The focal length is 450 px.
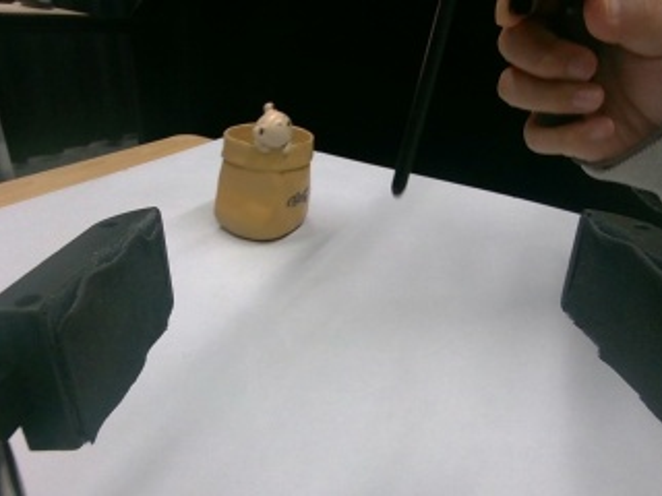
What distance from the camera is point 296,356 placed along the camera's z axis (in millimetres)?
258

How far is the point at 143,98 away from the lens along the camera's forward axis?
144.9 cm

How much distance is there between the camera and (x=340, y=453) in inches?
8.08

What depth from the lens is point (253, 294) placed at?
0.31m

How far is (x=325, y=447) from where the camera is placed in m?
0.21

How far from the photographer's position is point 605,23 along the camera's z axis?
0.606 ft

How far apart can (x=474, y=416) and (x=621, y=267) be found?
173mm

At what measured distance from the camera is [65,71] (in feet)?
7.01

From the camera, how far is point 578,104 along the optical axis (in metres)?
0.22

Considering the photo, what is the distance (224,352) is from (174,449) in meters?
0.06

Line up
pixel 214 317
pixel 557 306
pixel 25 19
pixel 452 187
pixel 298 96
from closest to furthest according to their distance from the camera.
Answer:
1. pixel 214 317
2. pixel 557 306
3. pixel 452 187
4. pixel 298 96
5. pixel 25 19

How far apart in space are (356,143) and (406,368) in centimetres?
78.6

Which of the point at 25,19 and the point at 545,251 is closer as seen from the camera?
the point at 545,251

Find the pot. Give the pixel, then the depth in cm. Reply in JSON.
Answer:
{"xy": [263, 180], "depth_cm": 34.5}

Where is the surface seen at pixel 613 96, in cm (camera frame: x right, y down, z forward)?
(15.1, -8.1, 23.6)

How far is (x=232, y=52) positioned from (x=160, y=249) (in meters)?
1.21

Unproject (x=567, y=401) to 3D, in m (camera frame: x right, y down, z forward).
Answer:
(0.130, 0.085, 0.243)

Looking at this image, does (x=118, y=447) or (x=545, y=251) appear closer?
(x=118, y=447)
